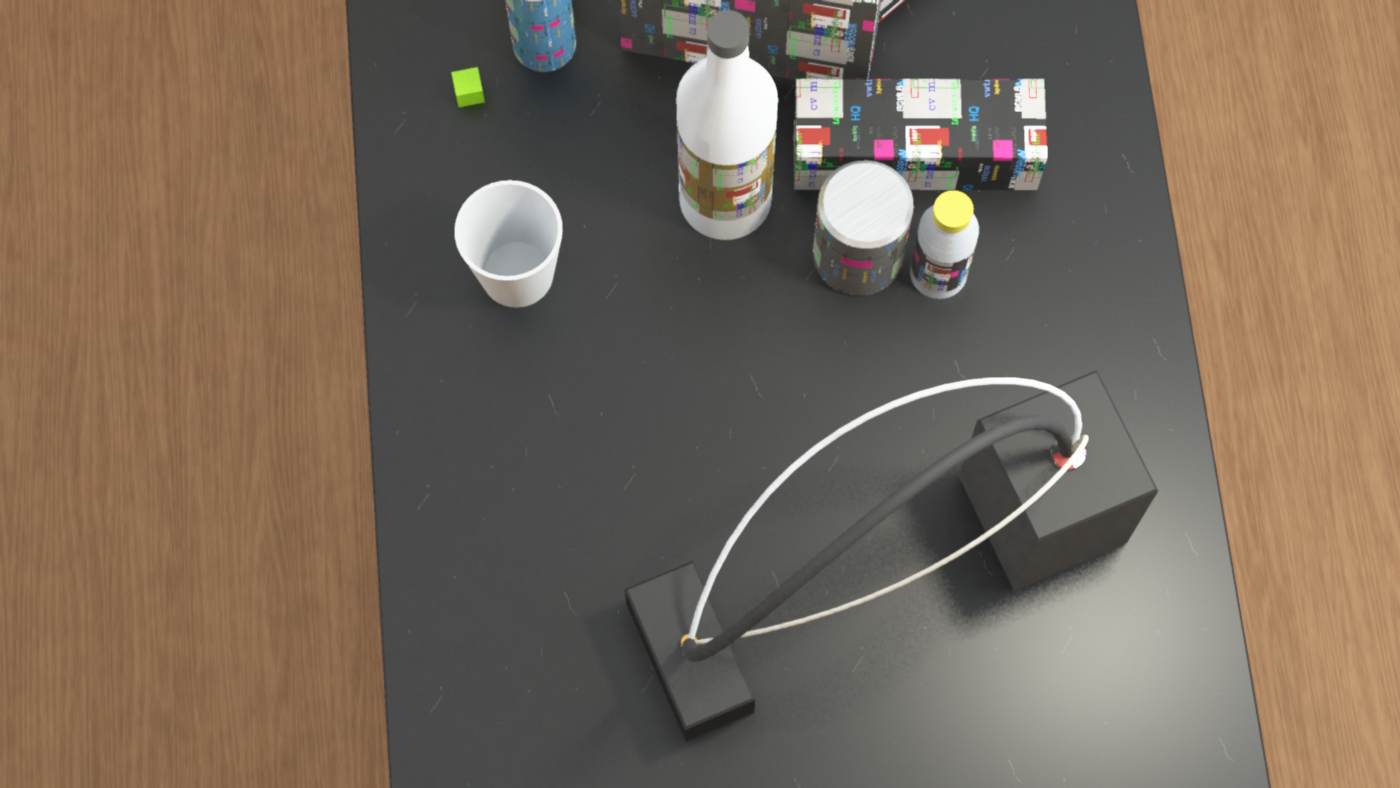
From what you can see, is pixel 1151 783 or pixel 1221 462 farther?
pixel 1221 462

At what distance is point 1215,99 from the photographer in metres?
2.788

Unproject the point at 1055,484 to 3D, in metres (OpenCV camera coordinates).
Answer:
(0.260, 0.066, 1.814)

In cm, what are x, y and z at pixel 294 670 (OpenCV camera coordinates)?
(-42.2, 28.8, 258.2)

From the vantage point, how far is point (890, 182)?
1.932 m

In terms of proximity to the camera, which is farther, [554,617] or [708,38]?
[554,617]

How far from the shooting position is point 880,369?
1.999 m

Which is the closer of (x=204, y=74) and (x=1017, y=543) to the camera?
(x=1017, y=543)

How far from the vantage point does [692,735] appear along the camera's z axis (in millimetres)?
1887

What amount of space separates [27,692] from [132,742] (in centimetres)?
12.4

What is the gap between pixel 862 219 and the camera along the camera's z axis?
1.922 m

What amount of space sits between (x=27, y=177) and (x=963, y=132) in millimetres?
1231

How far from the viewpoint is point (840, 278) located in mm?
1989

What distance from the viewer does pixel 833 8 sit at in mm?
1949

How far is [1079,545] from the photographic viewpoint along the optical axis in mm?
1879

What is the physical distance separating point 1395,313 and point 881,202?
99.5cm

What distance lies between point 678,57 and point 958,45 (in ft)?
0.775
